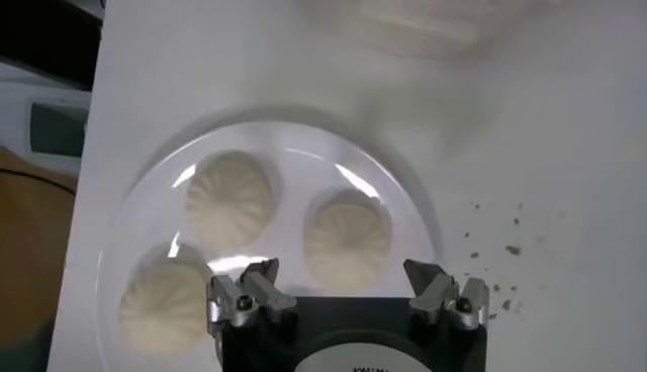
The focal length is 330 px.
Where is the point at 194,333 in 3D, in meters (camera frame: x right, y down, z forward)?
(-0.113, 0.124, 0.281)

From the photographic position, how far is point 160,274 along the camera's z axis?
288 millimetres

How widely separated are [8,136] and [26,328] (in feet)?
2.08

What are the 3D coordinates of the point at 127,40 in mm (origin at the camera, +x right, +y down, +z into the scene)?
(-203, -149, 334)

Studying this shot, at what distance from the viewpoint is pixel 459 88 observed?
34.4 centimetres

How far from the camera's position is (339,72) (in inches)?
13.38

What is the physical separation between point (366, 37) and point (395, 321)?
29.0 cm

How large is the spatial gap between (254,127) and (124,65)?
156mm

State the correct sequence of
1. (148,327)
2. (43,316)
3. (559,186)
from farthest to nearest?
(43,316)
(559,186)
(148,327)

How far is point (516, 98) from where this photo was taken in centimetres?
34.6

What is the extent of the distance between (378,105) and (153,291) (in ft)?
0.89

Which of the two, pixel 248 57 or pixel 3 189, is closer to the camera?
pixel 248 57

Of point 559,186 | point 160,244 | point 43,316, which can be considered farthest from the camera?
point 43,316

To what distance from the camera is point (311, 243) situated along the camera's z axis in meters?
0.33

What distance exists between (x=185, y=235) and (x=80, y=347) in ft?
0.50

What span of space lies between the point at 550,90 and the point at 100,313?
49.5 centimetres

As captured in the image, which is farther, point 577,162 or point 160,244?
point 577,162

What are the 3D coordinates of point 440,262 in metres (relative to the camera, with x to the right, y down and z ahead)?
(0.116, 0.076, 0.338)

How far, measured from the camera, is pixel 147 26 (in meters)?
0.34

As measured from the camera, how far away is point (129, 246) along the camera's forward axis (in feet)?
1.00

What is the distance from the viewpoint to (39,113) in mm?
823

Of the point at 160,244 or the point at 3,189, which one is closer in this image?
the point at 160,244

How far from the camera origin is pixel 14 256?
1053mm
